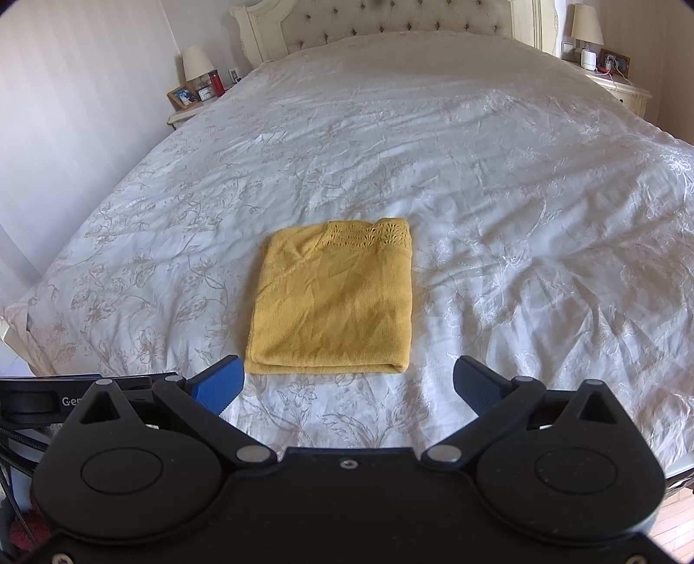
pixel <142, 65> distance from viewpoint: 129.9 centimetres
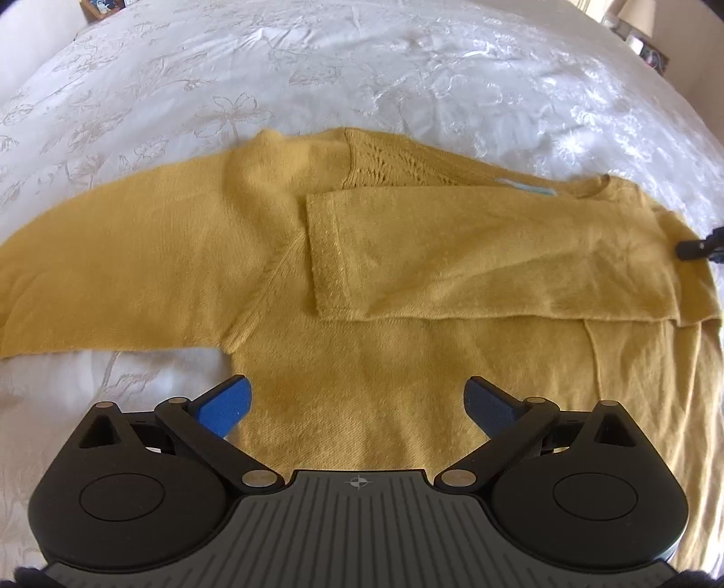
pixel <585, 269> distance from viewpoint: 19.3 centimetres
